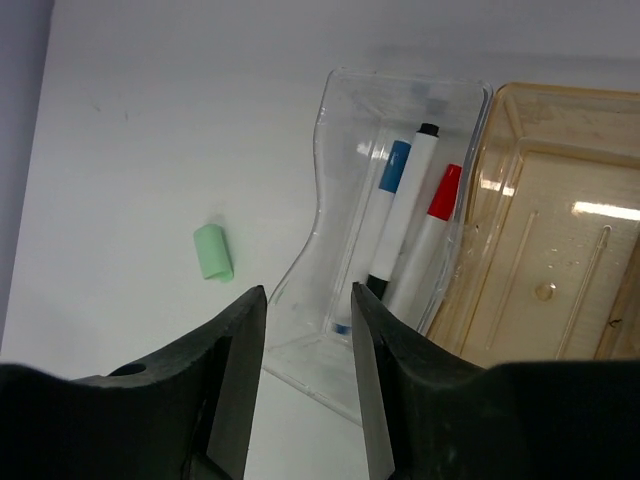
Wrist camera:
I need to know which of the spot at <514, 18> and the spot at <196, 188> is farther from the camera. The spot at <196, 188>
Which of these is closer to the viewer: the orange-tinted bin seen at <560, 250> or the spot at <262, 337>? The spot at <262, 337>
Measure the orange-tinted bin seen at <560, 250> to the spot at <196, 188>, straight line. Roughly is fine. About 267 mm
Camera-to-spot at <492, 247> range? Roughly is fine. About 213 mm
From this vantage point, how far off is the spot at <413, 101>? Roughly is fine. About 211 mm
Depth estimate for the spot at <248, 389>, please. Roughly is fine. About 111 mm
